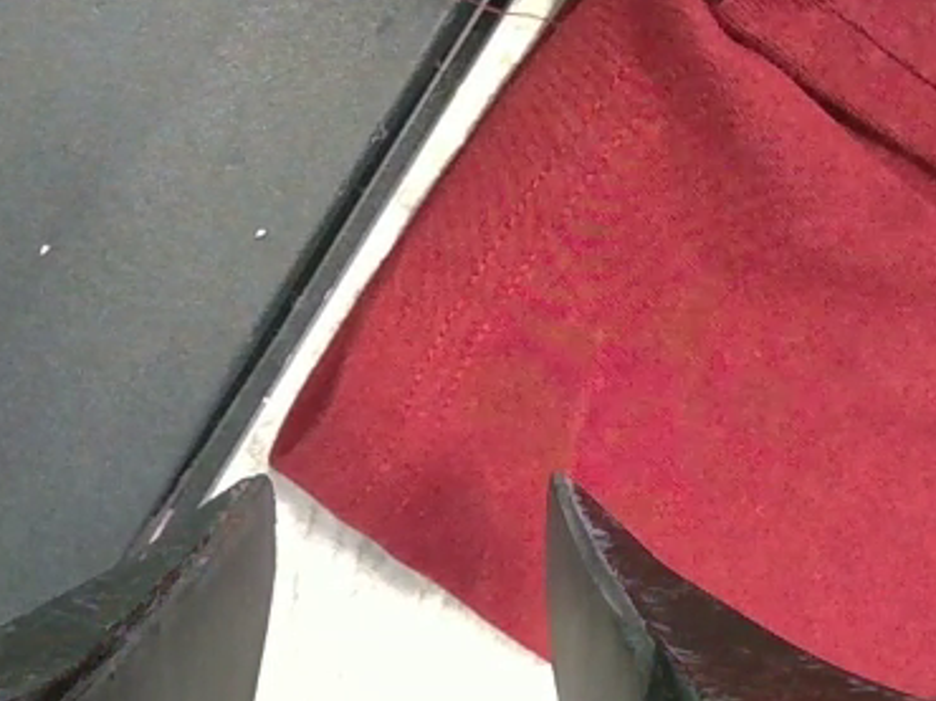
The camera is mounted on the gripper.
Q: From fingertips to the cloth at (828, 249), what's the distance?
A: roughly 97 millimeters
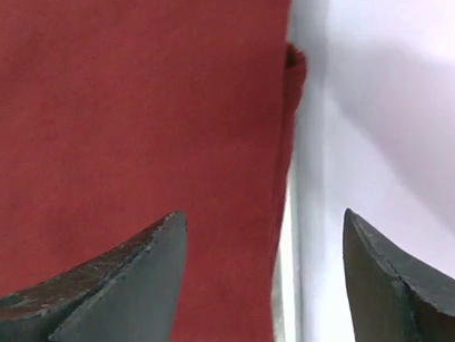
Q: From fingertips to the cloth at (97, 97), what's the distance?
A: roughly 90 millimeters
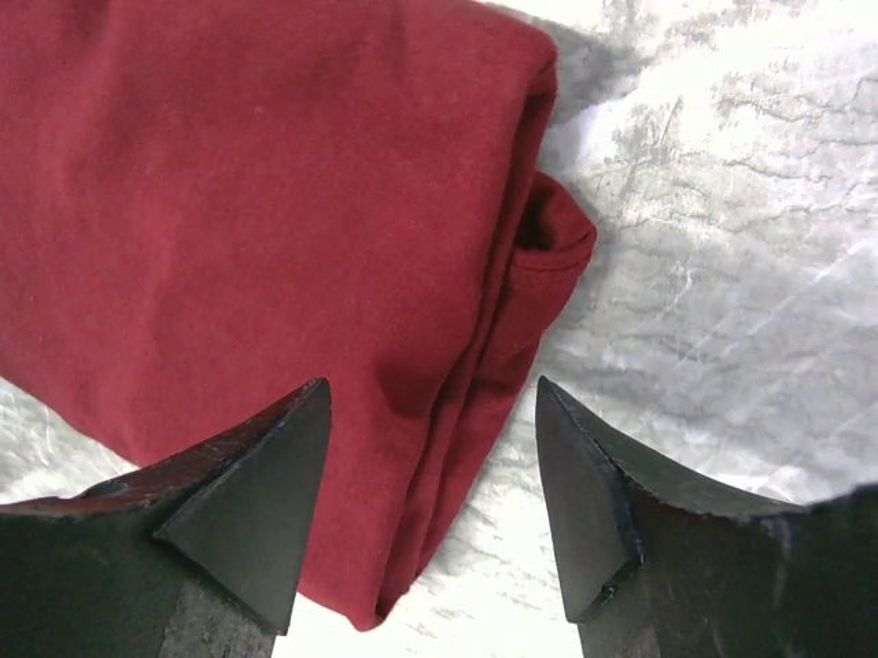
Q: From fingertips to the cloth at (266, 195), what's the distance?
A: roughly 72 millimeters
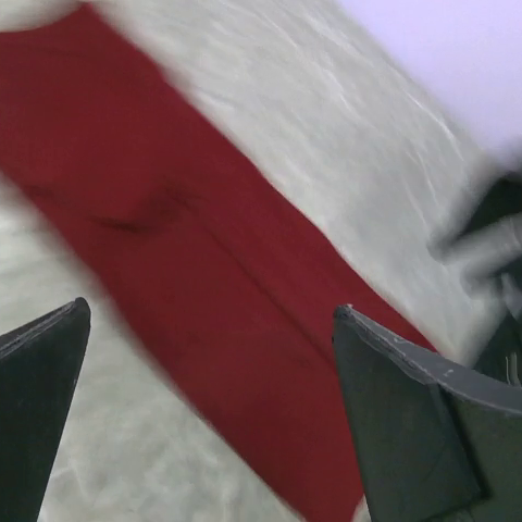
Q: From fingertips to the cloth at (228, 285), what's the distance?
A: roughly 276 millimeters
